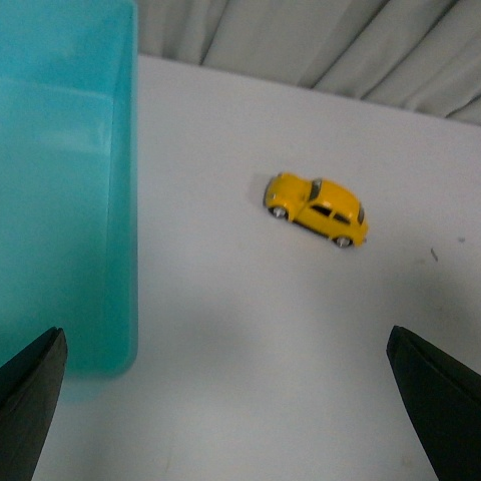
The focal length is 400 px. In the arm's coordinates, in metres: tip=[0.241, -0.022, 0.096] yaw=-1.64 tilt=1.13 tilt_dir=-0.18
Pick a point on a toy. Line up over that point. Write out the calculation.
Toy: pixel (318, 204)
Going straight down, the gripper lands at: (122, 441)
Gap right in the image ≈ 0.155 m
Gap up in the image ≈ 0.201 m
Image right, in the arm's axes = (cos(yaw), sin(yaw)) = (cos(-1.64), sin(-1.64)) = (-0.069, -0.998)
Image up, in the arm's axes = (-sin(yaw), cos(yaw)) = (0.998, -0.069)
Move = gap right * image right + gap up * image up = 0.155 * (-0.069, -0.998) + 0.201 * (0.998, -0.069) = (0.190, -0.169) m
Target = tip + move = (0.241, -0.022) + (0.190, -0.169) = (0.431, -0.191) m
Distance to move = sqrt(0.190^2 + (-0.169)^2) = 0.254 m
Already lined up (within 0.02 m)? 0.254 >= 0.02, so no
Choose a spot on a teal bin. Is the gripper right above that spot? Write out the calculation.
Teal bin: pixel (1, 112)
Going straight down, the gripper lands at: (122, 441)
Gap right in the image ≈ -0.139 m
Gap up in the image ≈ 0.262 m
Image right, in the arm's axes = (cos(yaw), sin(yaw)) = (cos(-1.64), sin(-1.64)) = (-0.069, -0.998)
Image up, in the arm's axes = (-sin(yaw), cos(yaw)) = (0.998, -0.069)
Move = gap right * image right + gap up * image up = -0.139 * (-0.069, -0.998) + 0.262 * (0.998, -0.069) = (0.271, 0.121) m
Target = tip + move = (0.241, -0.022) + (0.271, 0.121) = (0.512, 0.099) m
Distance to move = sqrt(0.271^2 + 0.121^2) = 0.297 m
Lined up (within 0.02 m)? 0.297 >= 0.02, so no
